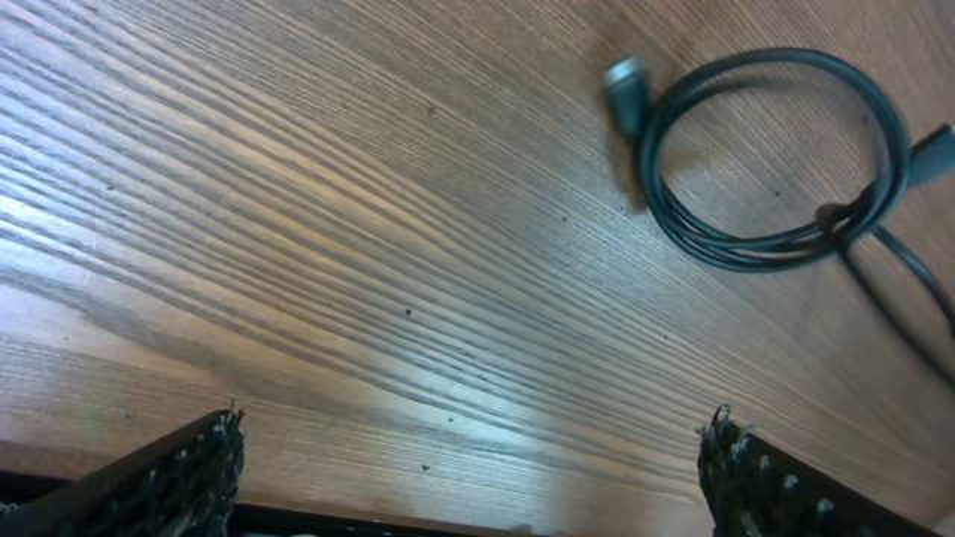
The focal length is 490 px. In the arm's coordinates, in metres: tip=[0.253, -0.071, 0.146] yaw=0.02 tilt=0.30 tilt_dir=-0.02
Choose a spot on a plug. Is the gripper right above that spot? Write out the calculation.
Plug: at (624, 76)
Spot straight below the gripper: (378, 194)
Gap right in the picture ≈ 0.126 m
Gap up in the picture ≈ 0.051 m
Picture right, in the arm's axes = (cos(yaw), sin(yaw)) = (cos(0.02), sin(0.02)) = (1.000, 0.020)
Picture up, in the arm's axes = (-sin(yaw), cos(yaw)) = (-0.020, 1.000)
Move = gap right * picture right + gap up * picture up = 0.126 * (1.000, 0.020) + 0.051 * (-0.020, 1.000) = (0.125, 0.054) m
Goal = tip + move = (0.253, -0.071) + (0.125, 0.054) = (0.378, -0.017) m
Length of the move = sqrt(0.125^2 + 0.054^2) = 0.136 m
Lined up (within 0.02 m)? 0.136 >= 0.02, so no
